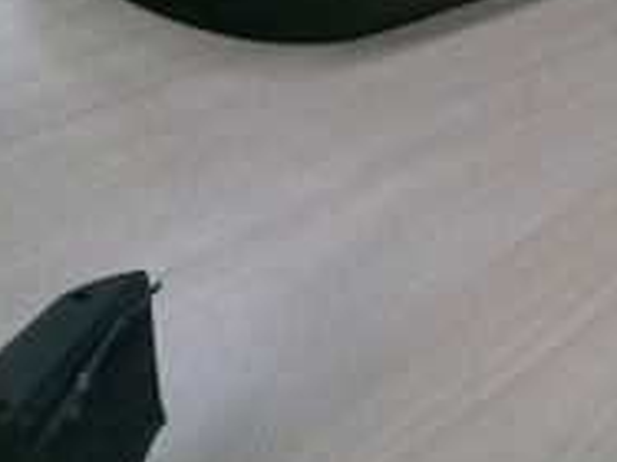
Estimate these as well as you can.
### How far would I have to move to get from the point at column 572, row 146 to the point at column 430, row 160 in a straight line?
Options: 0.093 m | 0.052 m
0.052 m

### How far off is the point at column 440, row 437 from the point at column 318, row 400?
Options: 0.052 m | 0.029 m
0.029 m

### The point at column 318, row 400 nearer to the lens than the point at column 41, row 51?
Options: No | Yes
Yes

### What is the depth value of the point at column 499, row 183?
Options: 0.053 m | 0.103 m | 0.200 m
0.200 m

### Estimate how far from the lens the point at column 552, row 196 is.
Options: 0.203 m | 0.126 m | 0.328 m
0.203 m

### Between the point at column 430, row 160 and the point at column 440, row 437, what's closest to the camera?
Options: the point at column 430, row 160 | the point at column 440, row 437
the point at column 440, row 437

